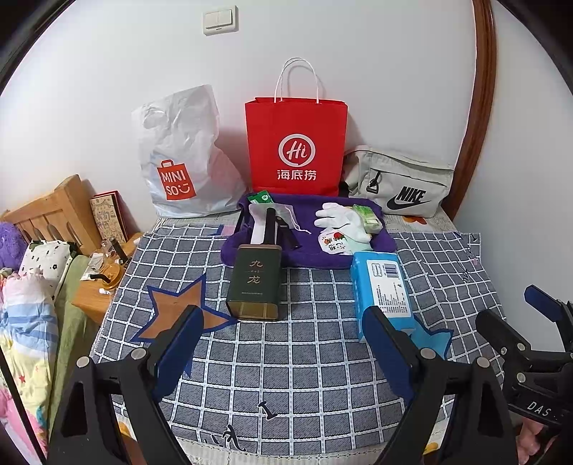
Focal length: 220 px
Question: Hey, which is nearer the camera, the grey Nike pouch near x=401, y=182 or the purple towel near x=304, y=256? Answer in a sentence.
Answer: Measured from the camera, the closer of the grey Nike pouch near x=401, y=182 and the purple towel near x=304, y=256 is the purple towel.

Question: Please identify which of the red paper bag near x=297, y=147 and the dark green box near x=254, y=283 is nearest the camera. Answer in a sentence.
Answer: In the depth comparison of the red paper bag near x=297, y=147 and the dark green box near x=254, y=283, the closer one is the dark green box.

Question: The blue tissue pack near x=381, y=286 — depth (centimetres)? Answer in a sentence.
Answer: Measured from the camera, the blue tissue pack near x=381, y=286 is 33.2cm away.

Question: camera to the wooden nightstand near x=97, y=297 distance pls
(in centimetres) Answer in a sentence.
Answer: Looking through the camera, the wooden nightstand near x=97, y=297 is about 53.6cm away.

